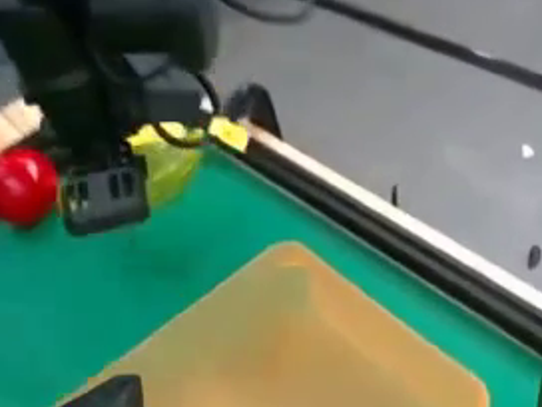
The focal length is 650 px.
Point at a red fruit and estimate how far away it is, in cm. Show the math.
Position in the image: (20, 172)
Edge pixels: (16, 148), (16, 224)
Span in pixels = 224 - 148 = 76 px
Real span ~ 6.9 cm
Distance = focal length * real span / span in pixels = 650 * 6.9 / 76 = 59.0 cm
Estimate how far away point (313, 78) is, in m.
2.217
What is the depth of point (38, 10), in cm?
35.5
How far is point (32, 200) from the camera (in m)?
0.593
